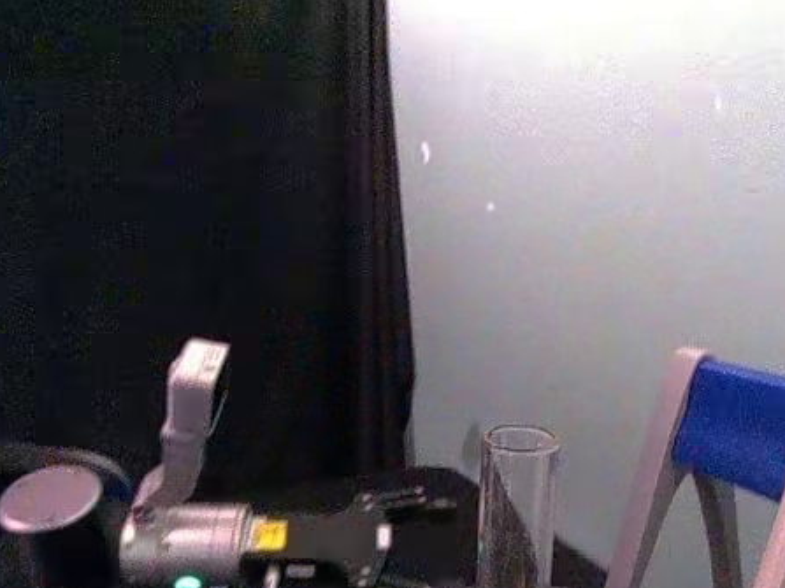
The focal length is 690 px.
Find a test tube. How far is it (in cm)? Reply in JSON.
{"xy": [525, 564], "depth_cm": 13.9}
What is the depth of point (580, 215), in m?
0.704
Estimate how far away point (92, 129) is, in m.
0.895
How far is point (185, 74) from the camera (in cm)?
93.4
